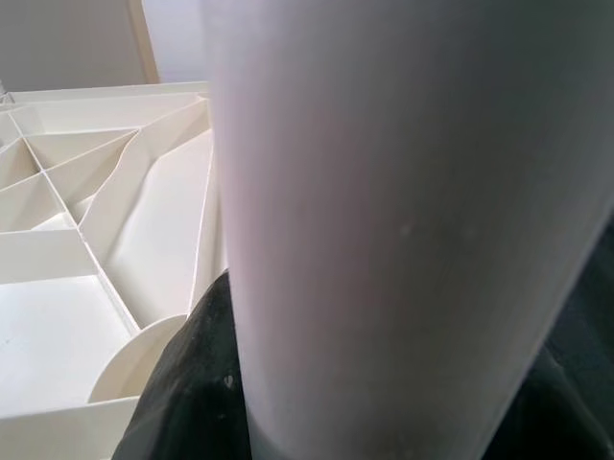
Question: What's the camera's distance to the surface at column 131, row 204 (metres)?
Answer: 0.327 metres

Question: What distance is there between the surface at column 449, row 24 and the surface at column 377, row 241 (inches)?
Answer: 1.0 inches

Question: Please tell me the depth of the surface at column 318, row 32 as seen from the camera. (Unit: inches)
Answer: 1.7 inches

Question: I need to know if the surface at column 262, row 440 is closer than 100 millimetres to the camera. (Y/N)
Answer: Y

